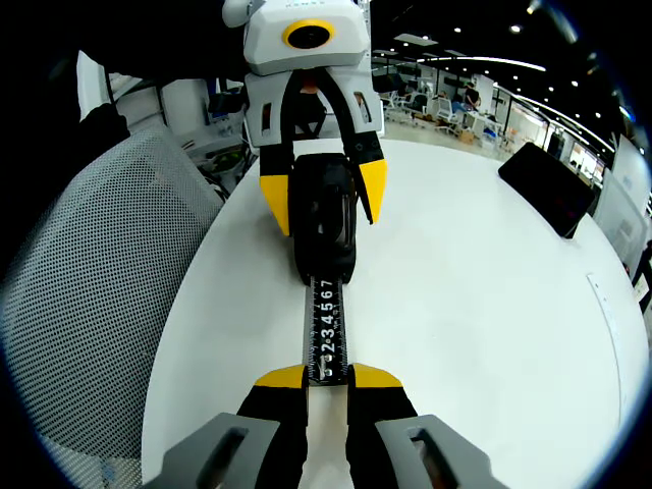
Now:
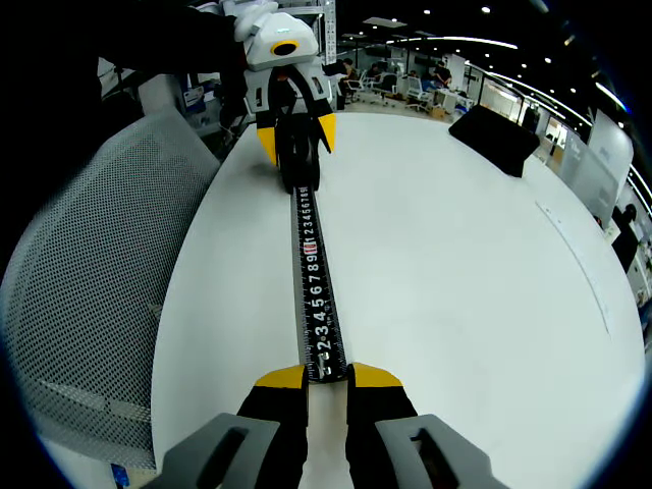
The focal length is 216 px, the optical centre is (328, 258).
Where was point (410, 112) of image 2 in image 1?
[441, 136]
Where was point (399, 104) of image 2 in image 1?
[429, 125]
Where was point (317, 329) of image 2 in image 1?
moved
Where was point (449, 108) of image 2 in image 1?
[478, 132]
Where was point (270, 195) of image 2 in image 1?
[276, 276]
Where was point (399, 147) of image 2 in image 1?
[450, 199]
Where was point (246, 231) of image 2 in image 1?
[238, 340]
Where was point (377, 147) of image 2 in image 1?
[424, 198]
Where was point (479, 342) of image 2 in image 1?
out of view
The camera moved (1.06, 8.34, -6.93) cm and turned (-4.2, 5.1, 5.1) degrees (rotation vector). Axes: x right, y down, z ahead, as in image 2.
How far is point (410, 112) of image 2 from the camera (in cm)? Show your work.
Match in image 1: (441, 136)
Lens distortion: too large to triangulate
Depth ≈ 308.0 cm
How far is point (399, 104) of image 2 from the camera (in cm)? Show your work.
Match in image 1: (429, 125)
Lens distortion: too large to triangulate
Depth ≈ 339.3 cm
